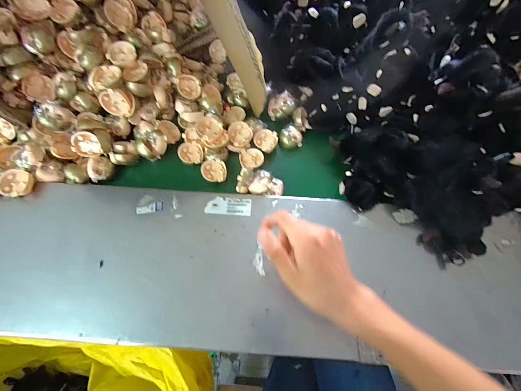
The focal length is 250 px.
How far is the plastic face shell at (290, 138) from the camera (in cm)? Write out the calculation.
Edges: (278, 137), (302, 137)
Real size ≈ 5.2 cm
Apparent size = 302 − 278 = 24 px
Distance from the camera = focal length × real size ÷ apparent size = 250 × 5.2 ÷ 24 = 54.2 cm
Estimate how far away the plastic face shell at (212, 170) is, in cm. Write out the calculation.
Edges: (200, 170), (227, 170)
Real size ≈ 5.1 cm
Apparent size = 227 − 200 = 27 px
Distance from the camera = focal length × real size ÷ apparent size = 250 × 5.1 ÷ 27 = 47.2 cm
